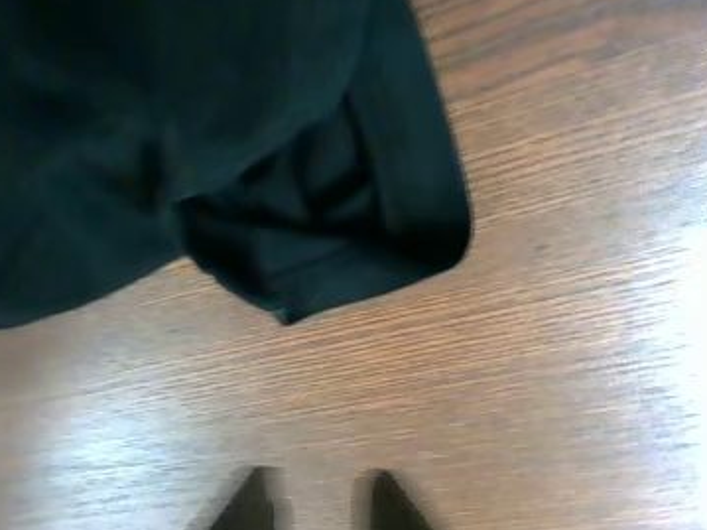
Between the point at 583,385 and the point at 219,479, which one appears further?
the point at 219,479

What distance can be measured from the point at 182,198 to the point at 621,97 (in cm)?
13.8

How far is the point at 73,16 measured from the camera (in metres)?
0.195

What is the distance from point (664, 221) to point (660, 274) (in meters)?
0.019

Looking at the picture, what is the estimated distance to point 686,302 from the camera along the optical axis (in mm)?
218

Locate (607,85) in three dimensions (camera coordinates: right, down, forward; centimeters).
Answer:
(7.5, -5.3, 19.3)

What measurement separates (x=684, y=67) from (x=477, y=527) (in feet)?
0.629

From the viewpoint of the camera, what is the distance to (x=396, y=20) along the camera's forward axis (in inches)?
7.36

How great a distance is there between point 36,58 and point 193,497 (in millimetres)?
196

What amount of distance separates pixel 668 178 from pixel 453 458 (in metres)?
0.131

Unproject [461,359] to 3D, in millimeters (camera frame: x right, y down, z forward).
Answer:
(40, 35, 239)

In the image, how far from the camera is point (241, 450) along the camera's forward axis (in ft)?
0.891

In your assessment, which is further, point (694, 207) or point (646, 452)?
point (646, 452)

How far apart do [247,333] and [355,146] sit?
0.288 feet

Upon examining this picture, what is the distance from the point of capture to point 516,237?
216 mm

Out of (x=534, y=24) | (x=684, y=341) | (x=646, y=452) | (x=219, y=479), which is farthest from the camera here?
(x=219, y=479)

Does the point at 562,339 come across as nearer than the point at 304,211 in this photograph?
No

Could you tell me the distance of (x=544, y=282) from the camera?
0.222 meters

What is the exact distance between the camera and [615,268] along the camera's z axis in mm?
217

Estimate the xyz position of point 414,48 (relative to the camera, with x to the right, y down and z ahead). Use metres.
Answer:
(0.018, -0.064, 0.191)

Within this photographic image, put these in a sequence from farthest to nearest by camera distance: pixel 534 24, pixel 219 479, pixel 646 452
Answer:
pixel 219 479
pixel 646 452
pixel 534 24

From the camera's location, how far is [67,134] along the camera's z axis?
20.4 centimetres

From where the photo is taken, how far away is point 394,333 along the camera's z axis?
0.238 meters
